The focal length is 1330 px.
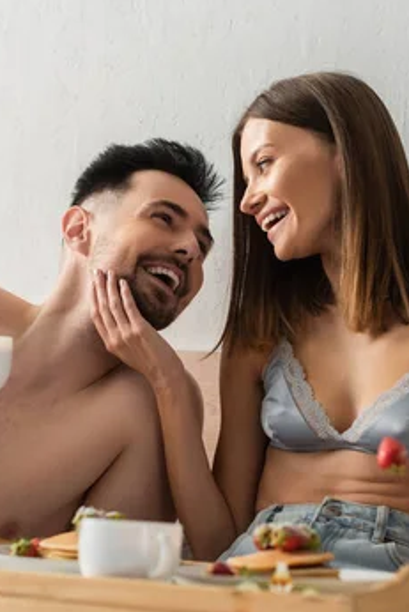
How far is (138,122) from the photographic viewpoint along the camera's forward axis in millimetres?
2512

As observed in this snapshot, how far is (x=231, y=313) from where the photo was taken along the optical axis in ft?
6.91

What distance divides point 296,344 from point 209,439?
1.06 ft

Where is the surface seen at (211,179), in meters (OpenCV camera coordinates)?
(0.01, -0.22, 2.27)

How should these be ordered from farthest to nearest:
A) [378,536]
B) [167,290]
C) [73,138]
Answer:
[73,138]
[167,290]
[378,536]

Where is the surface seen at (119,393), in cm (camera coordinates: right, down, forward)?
(-13, 14, 208)

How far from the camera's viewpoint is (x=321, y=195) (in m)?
1.98

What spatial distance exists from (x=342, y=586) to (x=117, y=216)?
98cm

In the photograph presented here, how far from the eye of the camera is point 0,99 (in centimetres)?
267

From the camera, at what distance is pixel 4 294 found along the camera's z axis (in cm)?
221

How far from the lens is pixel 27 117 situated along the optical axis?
2.64 metres

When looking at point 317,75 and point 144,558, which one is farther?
point 317,75

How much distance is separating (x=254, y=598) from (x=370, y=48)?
1307 mm

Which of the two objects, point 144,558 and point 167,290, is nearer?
point 144,558

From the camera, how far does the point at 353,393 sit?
6.26ft

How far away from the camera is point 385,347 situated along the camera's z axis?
1.91 metres

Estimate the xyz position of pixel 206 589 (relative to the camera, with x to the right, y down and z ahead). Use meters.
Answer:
(0.00, 0.26, 1.23)

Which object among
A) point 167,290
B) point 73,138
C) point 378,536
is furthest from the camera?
point 73,138

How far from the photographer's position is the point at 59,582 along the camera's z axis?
4.30ft

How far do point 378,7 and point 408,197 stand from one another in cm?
45

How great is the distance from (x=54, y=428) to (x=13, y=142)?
2.65 ft

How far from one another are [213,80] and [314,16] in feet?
0.73
